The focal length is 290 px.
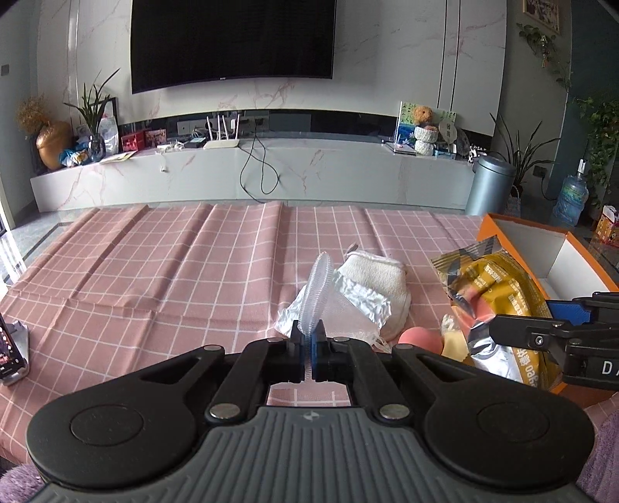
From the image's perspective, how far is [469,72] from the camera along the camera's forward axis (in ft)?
4.566

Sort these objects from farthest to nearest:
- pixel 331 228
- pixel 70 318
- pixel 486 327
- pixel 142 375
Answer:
1. pixel 331 228
2. pixel 70 318
3. pixel 486 327
4. pixel 142 375

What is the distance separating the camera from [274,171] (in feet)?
5.075

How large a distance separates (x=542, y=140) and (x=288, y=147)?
2.008 metres

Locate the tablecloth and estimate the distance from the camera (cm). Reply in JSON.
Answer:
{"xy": [155, 271], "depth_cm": 42.9}

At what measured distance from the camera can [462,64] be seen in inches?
53.86

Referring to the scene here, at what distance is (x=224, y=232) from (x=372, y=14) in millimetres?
1629

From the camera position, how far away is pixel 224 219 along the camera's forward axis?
0.581 meters

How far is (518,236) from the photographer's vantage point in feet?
1.330

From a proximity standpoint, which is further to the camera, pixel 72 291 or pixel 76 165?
pixel 76 165

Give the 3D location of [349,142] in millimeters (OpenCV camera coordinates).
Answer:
(229, -694, 1631)

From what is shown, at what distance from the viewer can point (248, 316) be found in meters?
0.368

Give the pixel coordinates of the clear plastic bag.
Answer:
(315, 290)

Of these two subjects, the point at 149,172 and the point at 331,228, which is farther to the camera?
the point at 149,172

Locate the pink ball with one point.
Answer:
(420, 339)

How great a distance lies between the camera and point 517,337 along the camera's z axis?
0.423ft

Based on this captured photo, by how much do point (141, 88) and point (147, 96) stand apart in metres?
0.133

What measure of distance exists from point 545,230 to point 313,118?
1.526 meters

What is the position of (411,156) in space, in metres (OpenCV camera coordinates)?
(0.582, -0.587, 1.527)

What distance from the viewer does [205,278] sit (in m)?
0.427
